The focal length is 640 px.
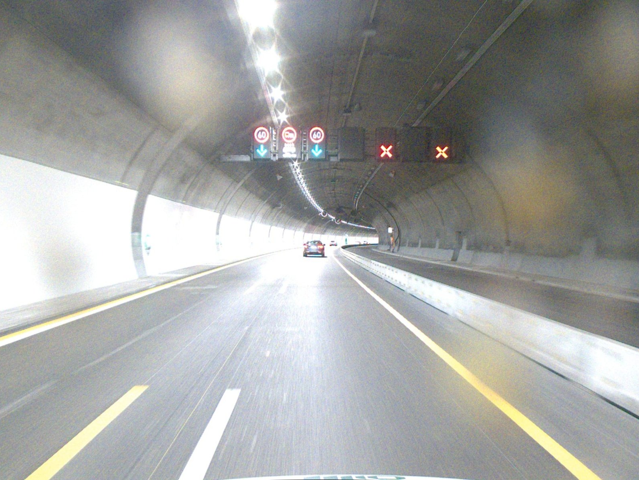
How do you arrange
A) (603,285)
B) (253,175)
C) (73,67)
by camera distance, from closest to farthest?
1. (73,67)
2. (603,285)
3. (253,175)

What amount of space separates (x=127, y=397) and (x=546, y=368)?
4783 millimetres

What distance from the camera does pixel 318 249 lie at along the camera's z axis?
2176 inches

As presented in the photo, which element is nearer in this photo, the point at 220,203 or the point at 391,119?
the point at 391,119

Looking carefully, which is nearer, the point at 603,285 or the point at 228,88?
the point at 603,285

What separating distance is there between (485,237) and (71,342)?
32205mm

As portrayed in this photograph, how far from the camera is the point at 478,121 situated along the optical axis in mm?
28566

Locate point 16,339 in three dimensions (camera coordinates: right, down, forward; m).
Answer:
(-4.53, 1.41, 9.67)

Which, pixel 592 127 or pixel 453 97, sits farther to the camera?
pixel 453 97

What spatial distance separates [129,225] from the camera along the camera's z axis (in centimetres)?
2288

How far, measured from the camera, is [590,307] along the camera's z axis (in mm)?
14915

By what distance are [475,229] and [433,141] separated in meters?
11.4

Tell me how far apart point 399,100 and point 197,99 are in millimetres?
12291

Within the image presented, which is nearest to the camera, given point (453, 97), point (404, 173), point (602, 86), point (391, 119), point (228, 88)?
point (602, 86)

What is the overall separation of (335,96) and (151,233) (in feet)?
37.1

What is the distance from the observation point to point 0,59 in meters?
11.1

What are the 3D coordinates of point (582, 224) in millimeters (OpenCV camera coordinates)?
(10110, -583, 24810)

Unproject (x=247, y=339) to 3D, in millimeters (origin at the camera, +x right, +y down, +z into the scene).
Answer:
(-1104, 1435, 9826)

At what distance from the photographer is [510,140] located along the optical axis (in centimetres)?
2759

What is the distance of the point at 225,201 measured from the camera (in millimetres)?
43026

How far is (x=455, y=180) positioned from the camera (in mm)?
40746

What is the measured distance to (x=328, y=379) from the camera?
7129 mm

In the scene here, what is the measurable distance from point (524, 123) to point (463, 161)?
22.8 feet
